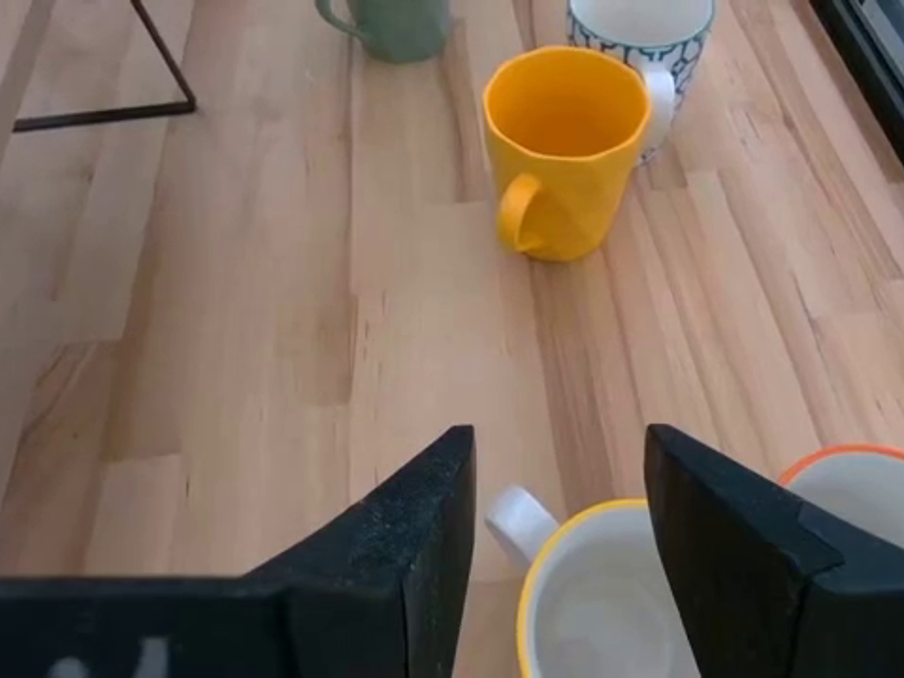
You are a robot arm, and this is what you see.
Q: How far apart sideways are the gripper tips and the yellow-rimmed white mug located at (599, 622), and in what direction? Report lengths in cm.
A: right: 2.5 cm
Q: Looking at this wrist-camera photo, should the end effector go up or down to be pointed right at the orange-rimmed white mug located at (876, 486)?
A: down
Q: What lateral offset separates the orange-rimmed white mug located at (876, 486) from the gripper's fingertips? Report lengths in cm.
A: right: 12.5 cm
Q: how much further forward from fingertips to the orange-rimmed white mug located at (876, 486)
Report lengths in cm.
A: 9.8 cm
